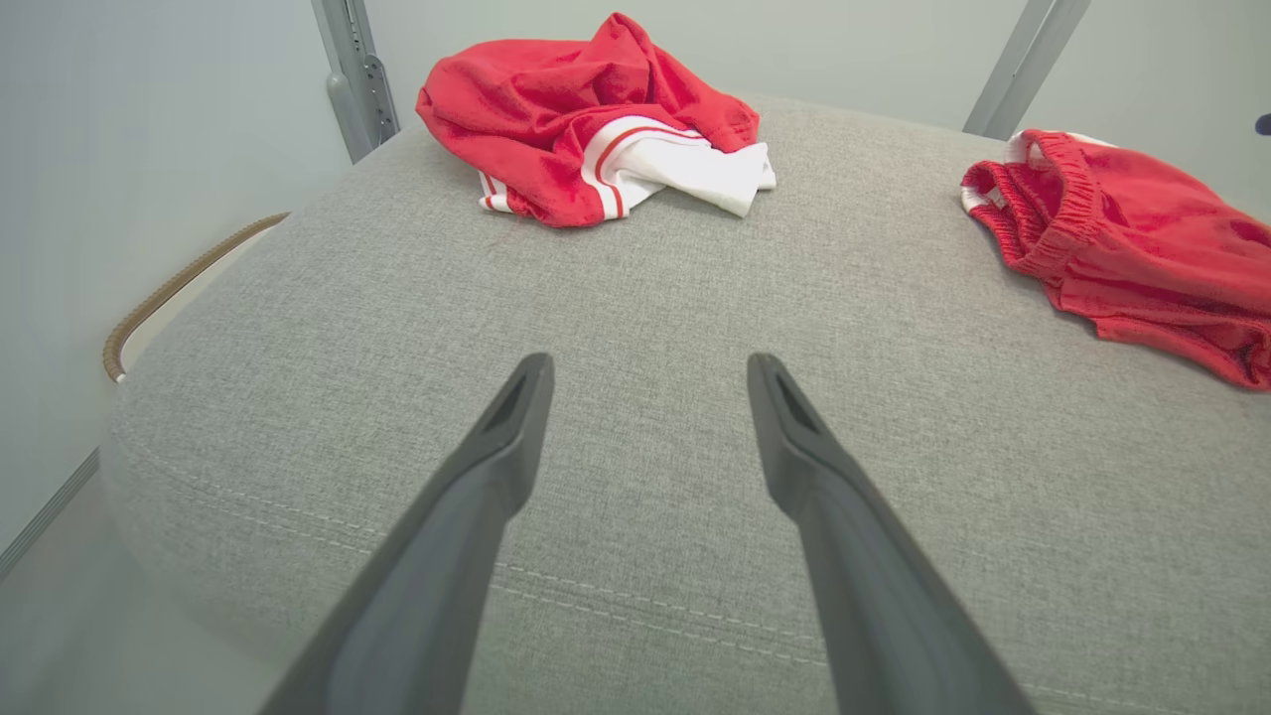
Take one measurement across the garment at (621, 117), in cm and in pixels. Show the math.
Physical span ≈ 20.2 cm
Edges: (430, 131), (750, 109)
Span in pixels = √((750 - 430)² + (131 - 109)²) = 321 px
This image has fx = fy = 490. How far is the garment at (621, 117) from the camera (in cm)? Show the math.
Depth = focal length × physical span / span in pixels = 490 × 20.2 / 321 = 30.8 cm
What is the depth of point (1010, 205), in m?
0.281
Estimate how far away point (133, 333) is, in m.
0.450
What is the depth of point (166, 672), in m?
0.403
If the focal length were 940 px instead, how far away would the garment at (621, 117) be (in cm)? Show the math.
Depth = focal length × physical span / span in pixels = 940 × 20.2 / 321 = 59.2 cm
